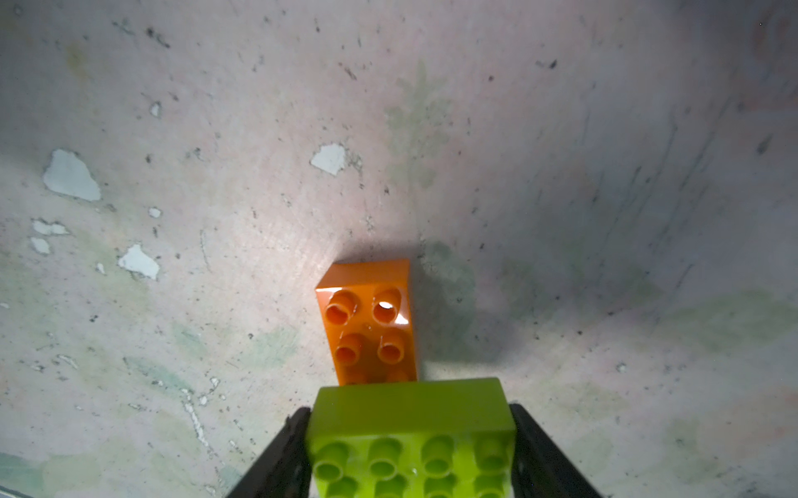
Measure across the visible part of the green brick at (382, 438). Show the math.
Actual span: about 5.7 cm
Endpoints: (306, 438), (514, 438)
Span in pixels = 514 - 306 = 208 px
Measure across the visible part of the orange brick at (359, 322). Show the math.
Actual span: about 2.9 cm
Endpoints: (324, 325), (411, 319)
Span in pixels = sqrt((411 - 324)^2 + (325 - 319)^2) = 87 px
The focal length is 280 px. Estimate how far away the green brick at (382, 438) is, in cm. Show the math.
Depth = focal length * actual span / span in pixels = 280 * 5.7 / 208 = 7.7 cm
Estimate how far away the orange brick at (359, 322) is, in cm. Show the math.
Depth = focal length * actual span / span in pixels = 280 * 2.9 / 87 = 9.3 cm
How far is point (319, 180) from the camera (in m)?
0.103
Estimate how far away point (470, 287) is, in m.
0.114
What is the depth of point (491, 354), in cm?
12.6
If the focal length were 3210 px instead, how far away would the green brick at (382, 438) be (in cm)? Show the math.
Depth = focal length * actual span / span in pixels = 3210 * 5.7 / 208 = 88.0 cm
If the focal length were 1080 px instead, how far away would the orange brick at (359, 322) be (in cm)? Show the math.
Depth = focal length * actual span / span in pixels = 1080 * 2.9 / 87 = 36.0 cm
